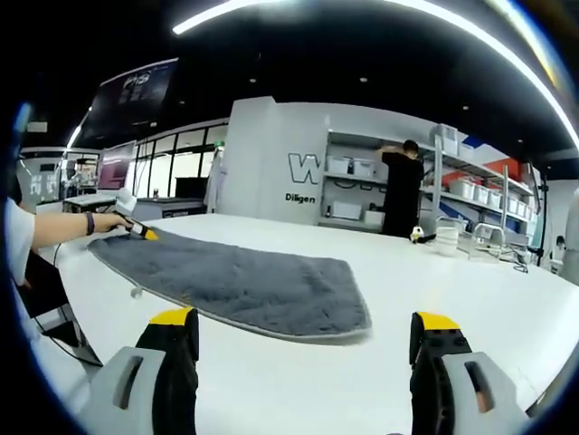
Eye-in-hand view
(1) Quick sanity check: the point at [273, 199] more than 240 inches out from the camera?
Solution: No.
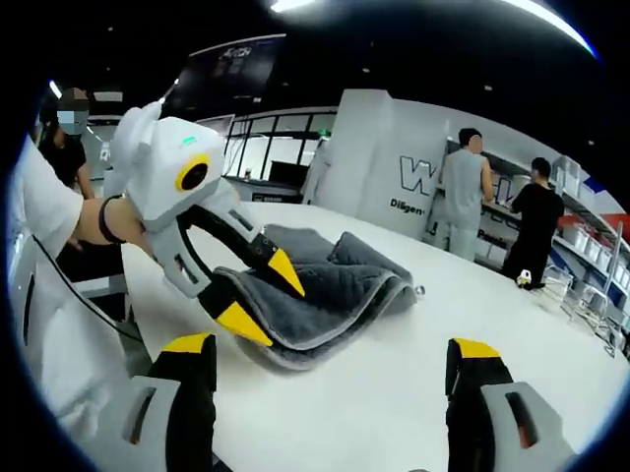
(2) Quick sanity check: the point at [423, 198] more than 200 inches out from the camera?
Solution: No.
